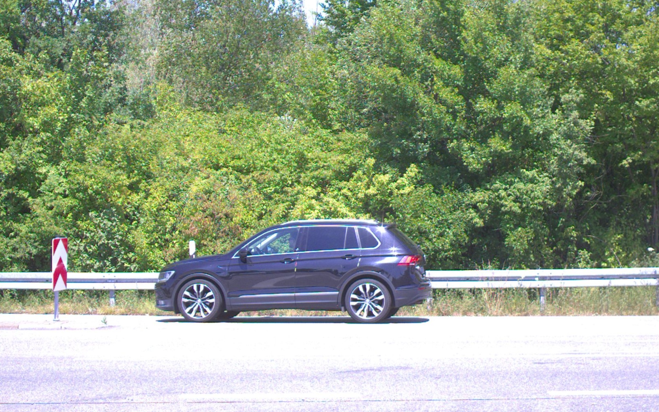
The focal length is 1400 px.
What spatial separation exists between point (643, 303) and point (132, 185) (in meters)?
10.4

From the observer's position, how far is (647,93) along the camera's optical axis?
2741 cm

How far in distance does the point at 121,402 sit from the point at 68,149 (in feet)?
65.9

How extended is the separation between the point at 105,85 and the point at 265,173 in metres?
4.13

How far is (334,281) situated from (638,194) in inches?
396

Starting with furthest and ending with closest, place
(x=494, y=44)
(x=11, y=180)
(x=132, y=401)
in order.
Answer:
(x=11, y=180) > (x=494, y=44) > (x=132, y=401)

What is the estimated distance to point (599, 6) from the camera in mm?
27170

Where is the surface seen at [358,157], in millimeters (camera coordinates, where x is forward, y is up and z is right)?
(27712, 957, 571)

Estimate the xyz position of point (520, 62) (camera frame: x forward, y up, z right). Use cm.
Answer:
(2712, 276, 370)

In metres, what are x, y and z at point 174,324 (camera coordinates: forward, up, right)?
(21.31, -1.78, -2.36)

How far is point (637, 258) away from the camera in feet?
91.6

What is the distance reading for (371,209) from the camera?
89.2 feet

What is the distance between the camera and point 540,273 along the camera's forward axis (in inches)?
963

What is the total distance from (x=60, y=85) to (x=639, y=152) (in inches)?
478

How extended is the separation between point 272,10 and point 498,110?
1179 cm

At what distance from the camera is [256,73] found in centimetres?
3928

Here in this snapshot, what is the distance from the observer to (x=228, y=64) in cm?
3875

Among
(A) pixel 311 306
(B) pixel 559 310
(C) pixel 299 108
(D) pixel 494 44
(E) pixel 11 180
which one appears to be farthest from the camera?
(C) pixel 299 108

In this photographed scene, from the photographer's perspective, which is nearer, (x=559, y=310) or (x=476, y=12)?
(x=559, y=310)

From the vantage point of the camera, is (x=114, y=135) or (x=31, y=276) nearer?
(x=31, y=276)

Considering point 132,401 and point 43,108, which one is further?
point 43,108

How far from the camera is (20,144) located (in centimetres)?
3077

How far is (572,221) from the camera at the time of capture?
27902 millimetres
